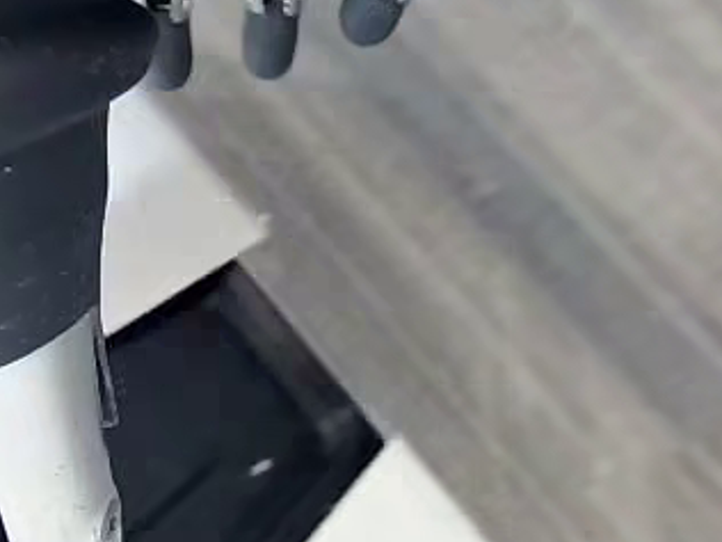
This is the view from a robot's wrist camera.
Query: is pixel [707, 60] nearer to camera compared to pixel [492, 197]
Write 1 for yes and 0 for no.
Result: 1
Query: What's the z-distance of pixel [92, 305] from the camera? Report lengths in meters.
Result: ~0.072 m
Query: what depth is pixel [325, 257] at
Report lengths in meters.
Result: ~0.789 m
Query: distance pixel [707, 60] and pixel [718, 76]
Report lengths in meters.
Result: ~0.014 m
